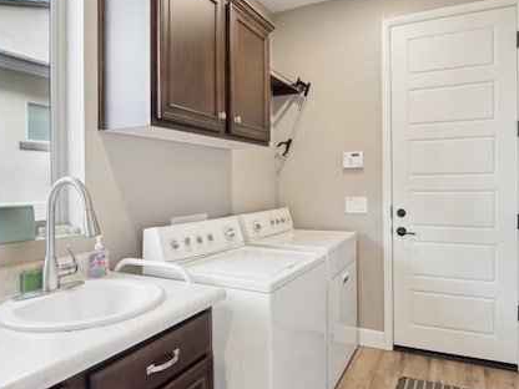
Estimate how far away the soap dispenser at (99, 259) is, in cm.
146.5
